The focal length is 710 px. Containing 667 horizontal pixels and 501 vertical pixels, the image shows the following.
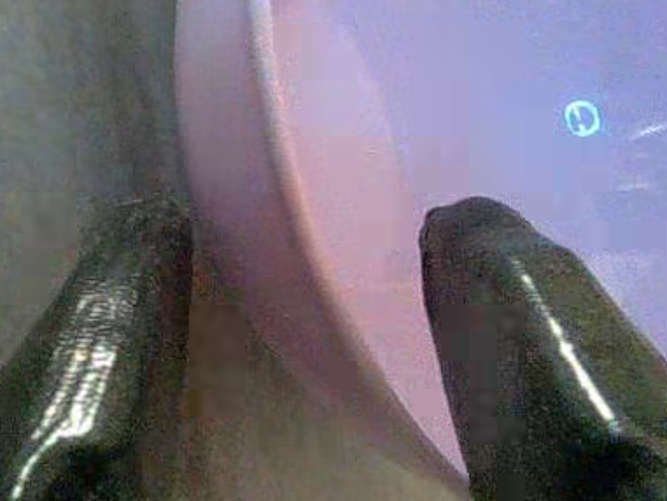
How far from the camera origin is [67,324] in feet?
0.224

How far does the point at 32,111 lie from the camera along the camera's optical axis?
10.4 centimetres

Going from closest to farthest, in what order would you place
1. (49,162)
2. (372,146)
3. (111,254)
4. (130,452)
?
(130,452) → (111,254) → (49,162) → (372,146)

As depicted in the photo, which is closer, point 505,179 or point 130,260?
point 130,260

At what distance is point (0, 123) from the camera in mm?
100

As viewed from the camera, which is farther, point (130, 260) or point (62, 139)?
point (62, 139)

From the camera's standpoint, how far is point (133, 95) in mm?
118

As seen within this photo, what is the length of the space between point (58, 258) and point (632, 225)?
14.0 cm

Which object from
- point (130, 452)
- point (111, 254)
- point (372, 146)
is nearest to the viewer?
point (130, 452)

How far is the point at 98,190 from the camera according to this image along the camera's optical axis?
0.109 meters

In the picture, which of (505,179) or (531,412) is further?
(505,179)

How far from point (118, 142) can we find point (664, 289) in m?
0.132

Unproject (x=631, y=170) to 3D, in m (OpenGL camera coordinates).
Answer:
(0.073, 0.020, -0.184)

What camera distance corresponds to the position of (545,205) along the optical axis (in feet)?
0.596

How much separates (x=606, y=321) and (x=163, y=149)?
0.078 metres

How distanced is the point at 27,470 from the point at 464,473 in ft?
0.176

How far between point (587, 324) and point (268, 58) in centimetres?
4.1

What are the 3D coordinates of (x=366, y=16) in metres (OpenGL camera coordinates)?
(0.007, 0.052, -0.155)

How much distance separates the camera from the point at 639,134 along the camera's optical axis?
0.184m

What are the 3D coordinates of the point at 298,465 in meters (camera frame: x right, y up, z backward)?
(-0.007, -0.038, -0.128)

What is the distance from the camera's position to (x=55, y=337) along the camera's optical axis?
0.067 metres

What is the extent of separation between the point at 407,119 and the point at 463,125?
1.6 cm

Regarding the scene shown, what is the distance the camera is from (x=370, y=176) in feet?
0.512
